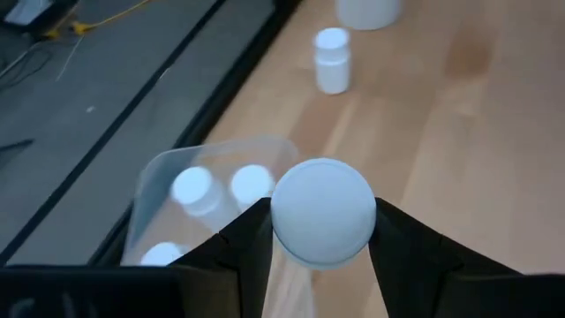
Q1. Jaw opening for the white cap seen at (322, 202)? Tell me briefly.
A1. About 1.4 inches, judging by the image.

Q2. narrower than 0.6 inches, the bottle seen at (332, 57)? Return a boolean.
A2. false

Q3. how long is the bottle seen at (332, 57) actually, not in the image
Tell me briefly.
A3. 3.0 inches or so.

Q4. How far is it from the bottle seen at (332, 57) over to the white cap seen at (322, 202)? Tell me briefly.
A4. Roughly 10.1 inches.

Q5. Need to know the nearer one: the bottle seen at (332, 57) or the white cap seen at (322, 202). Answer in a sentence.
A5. The closer one is the white cap.

